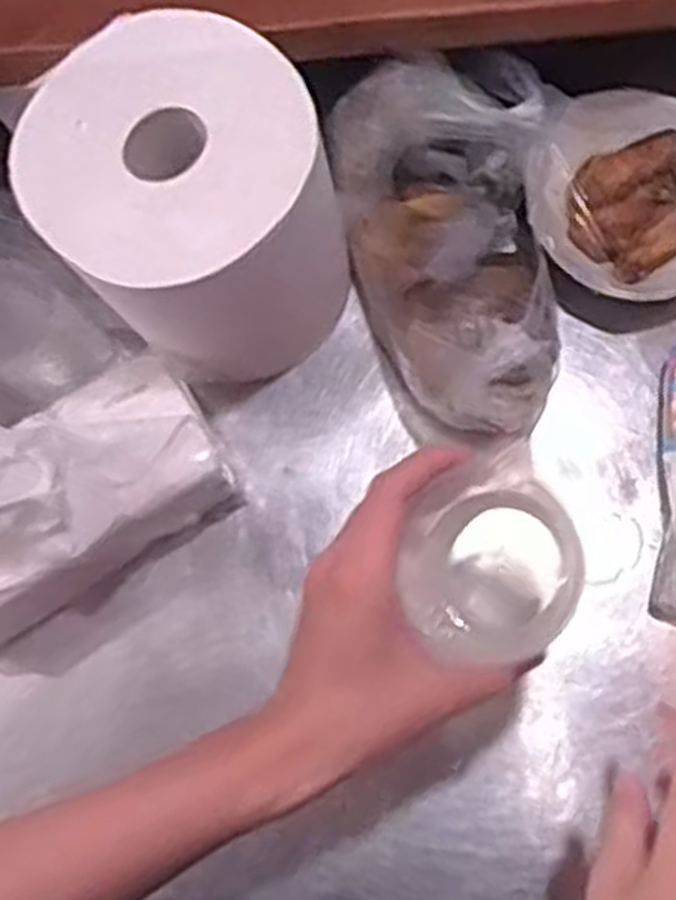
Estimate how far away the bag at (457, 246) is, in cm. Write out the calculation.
Edges: (442, 58), (444, 434)
True size ≈ 23.3 cm
Apparent size = sqrt((444 - 442)^2 + (434 - 58)^2) = 376 px
Focal length ≈ 1060 px
Depth = focal length * true size / apparent size = 1060 * 23.3 / 376 = 65.7 cm
